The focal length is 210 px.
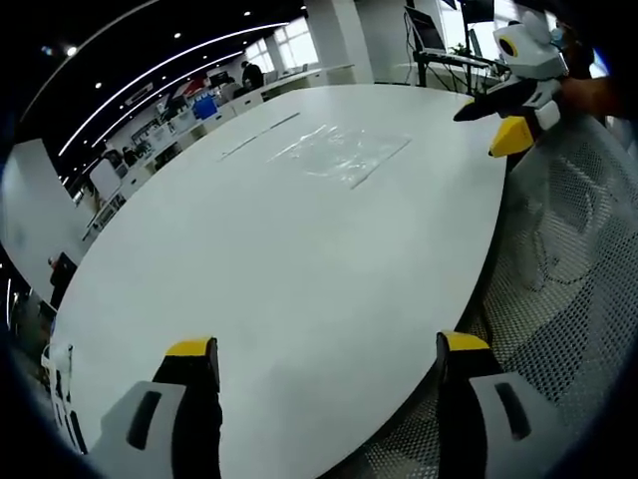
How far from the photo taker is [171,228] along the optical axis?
335 mm

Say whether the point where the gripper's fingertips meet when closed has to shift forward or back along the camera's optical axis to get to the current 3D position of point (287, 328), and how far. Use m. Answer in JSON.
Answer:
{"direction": "forward", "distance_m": 0.042}

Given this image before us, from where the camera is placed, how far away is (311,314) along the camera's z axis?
170 mm

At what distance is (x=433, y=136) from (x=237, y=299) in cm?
40.6

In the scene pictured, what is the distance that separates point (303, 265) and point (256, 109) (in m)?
1.089

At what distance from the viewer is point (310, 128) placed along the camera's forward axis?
0.464 metres

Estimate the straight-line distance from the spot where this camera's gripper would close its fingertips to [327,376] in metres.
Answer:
0.051

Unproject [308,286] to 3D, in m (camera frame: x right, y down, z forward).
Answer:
(-0.015, 0.042, 0.188)

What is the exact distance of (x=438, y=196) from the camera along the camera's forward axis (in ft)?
0.728

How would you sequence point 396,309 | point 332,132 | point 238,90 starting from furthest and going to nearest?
point 238,90, point 332,132, point 396,309

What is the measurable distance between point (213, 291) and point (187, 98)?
6.106m

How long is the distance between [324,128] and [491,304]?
466 mm

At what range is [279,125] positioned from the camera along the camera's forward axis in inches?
21.97

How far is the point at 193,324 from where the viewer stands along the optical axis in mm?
186

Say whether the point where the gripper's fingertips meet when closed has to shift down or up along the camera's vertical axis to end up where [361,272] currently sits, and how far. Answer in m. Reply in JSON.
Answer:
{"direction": "up", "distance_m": 0.022}

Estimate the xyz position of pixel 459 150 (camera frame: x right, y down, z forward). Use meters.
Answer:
(0.224, -0.151, 0.277)

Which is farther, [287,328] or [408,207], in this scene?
[408,207]

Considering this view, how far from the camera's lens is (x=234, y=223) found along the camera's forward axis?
282 mm

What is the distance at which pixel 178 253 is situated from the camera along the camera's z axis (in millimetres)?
274

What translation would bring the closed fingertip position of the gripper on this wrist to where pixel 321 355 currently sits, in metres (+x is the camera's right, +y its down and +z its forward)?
(0.000, 0.037, 0.021)

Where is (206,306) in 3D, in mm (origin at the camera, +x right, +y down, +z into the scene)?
(-130, 72, 198)

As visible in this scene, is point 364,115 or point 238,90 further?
point 238,90

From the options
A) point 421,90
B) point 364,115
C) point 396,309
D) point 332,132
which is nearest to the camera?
point 396,309

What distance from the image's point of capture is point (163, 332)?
0.608ft

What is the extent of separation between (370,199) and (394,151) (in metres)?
0.128

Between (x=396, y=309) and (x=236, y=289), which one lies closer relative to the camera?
(x=396, y=309)

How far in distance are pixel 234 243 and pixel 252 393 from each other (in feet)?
0.588
